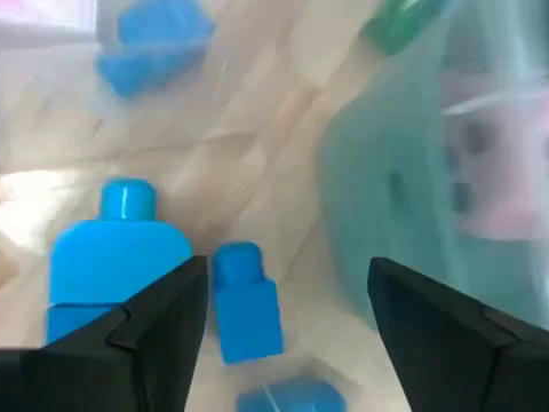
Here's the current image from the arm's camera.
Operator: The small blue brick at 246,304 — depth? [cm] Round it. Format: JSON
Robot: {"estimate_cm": 18}
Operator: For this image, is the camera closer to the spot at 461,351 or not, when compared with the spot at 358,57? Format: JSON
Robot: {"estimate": true}
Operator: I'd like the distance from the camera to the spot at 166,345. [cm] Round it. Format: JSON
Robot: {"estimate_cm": 7}
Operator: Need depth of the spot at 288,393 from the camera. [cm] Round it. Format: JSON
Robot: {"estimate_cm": 23}
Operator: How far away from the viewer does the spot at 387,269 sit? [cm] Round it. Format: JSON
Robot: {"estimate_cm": 10}
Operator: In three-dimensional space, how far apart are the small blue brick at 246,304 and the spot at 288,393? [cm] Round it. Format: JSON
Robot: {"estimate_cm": 9}
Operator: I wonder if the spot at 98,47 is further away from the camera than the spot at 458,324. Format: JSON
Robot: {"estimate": true}
